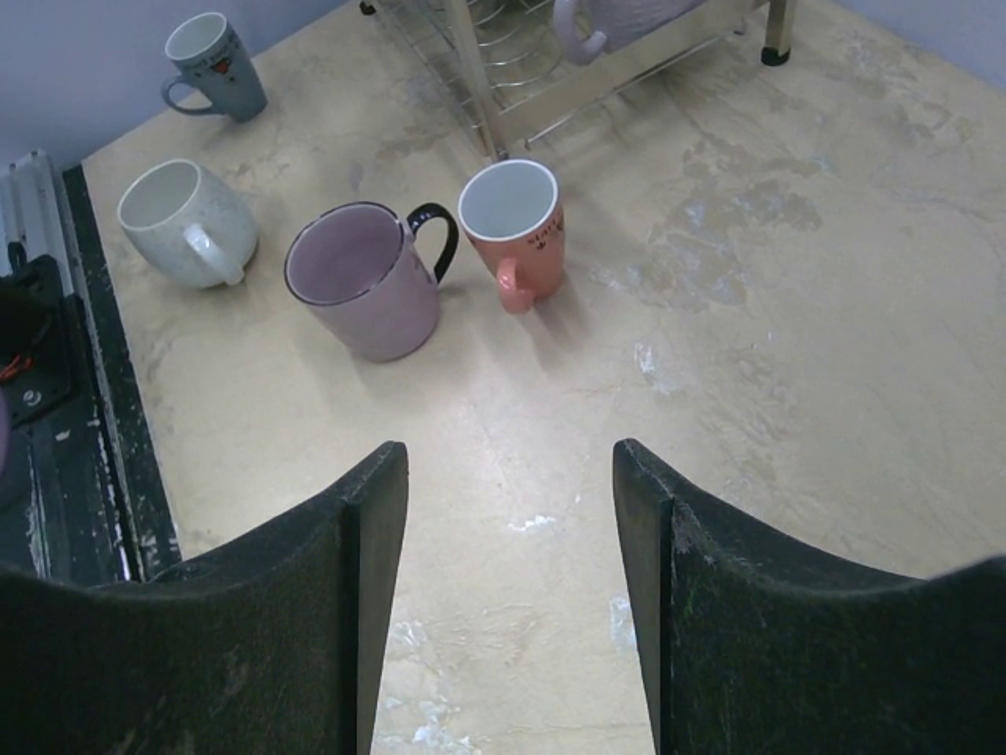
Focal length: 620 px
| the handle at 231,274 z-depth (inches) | 19.9 |
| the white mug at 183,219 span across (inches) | 4.4 |
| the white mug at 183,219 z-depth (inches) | 19.1 |
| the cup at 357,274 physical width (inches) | 4.2 |
